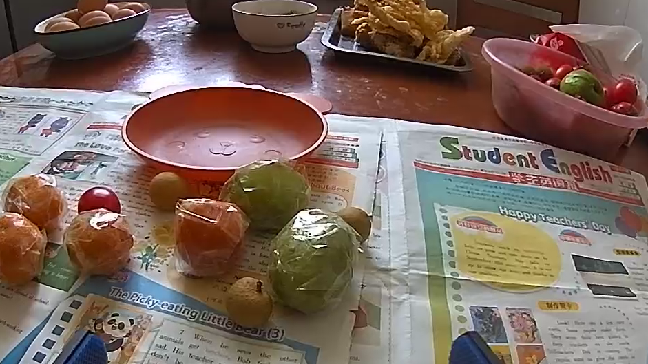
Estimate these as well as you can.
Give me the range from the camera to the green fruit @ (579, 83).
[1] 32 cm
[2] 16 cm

1

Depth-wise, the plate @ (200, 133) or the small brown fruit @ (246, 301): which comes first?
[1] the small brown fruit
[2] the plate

1

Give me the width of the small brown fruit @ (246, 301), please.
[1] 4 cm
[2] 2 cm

2

